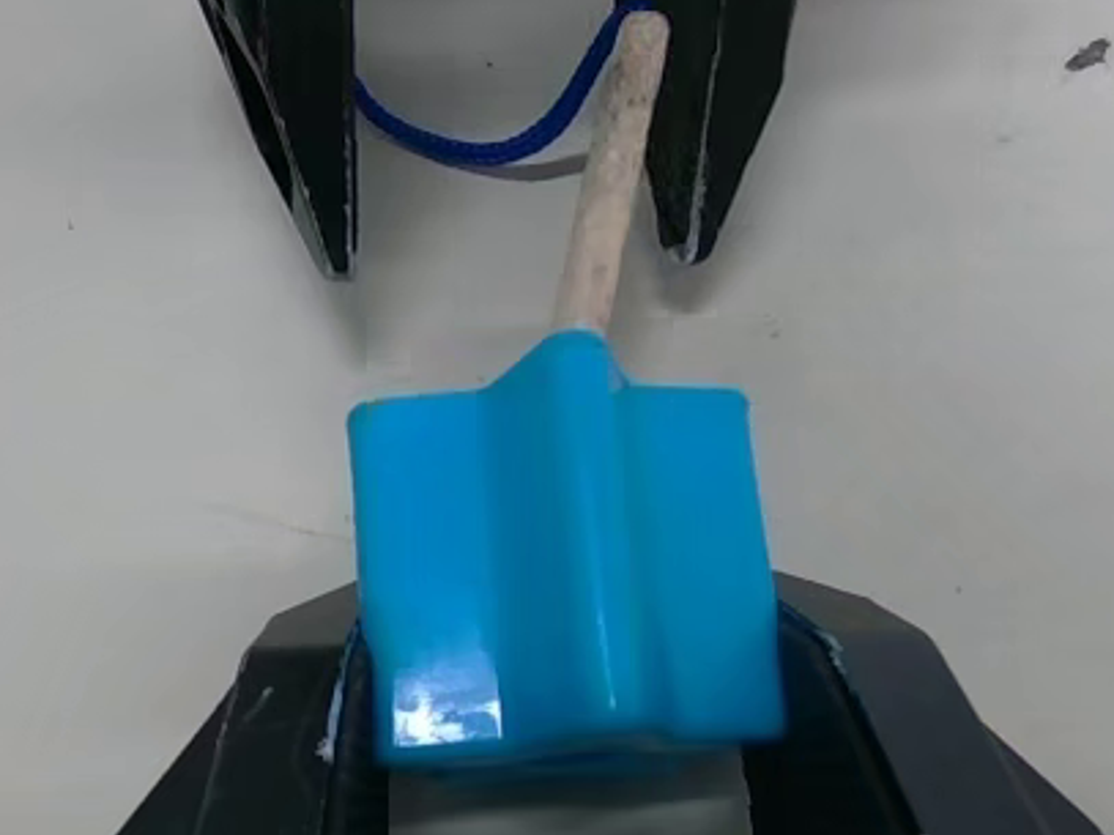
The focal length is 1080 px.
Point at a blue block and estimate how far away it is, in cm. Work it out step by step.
Position in the image: (567, 592)
Edge pixels: (538, 346), (585, 760)
Size in the image = √((585 − 538)² + (760 − 346)²) = 417 px
Real size ≈ 3.0 cm
Distance from the camera = focal length × real size ÷ size in the image = 1080 × 3.0 ÷ 417 = 7.8 cm
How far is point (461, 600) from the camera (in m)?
0.08
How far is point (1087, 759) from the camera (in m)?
0.10
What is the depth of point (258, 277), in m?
0.12
